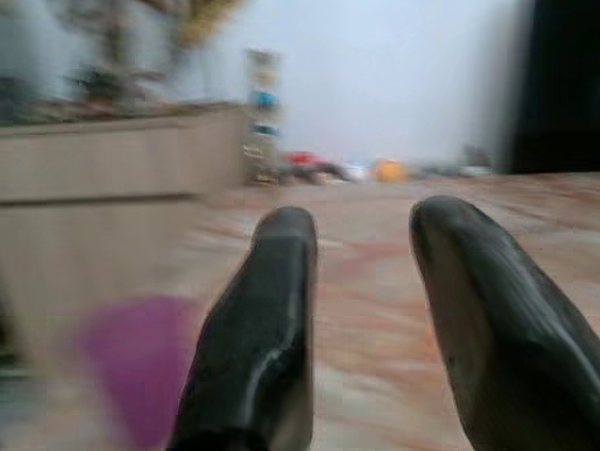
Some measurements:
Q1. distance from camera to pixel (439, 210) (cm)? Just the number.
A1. 8.9

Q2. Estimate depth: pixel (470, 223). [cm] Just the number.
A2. 7.9

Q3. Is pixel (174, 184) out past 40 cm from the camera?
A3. Yes

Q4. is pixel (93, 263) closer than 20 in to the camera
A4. No

